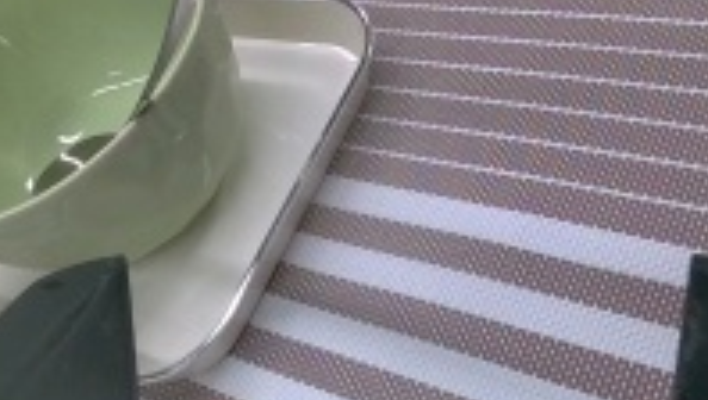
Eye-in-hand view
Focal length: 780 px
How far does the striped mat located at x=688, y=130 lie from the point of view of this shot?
8.6 inches
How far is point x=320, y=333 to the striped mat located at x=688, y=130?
4.7 inches
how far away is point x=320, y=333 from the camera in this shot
8.9 inches
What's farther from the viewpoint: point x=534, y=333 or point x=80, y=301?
Point x=534, y=333
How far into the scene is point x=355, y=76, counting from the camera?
10.0 inches
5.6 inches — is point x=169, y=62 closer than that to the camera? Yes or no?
No
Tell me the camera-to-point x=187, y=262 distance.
10.1 inches
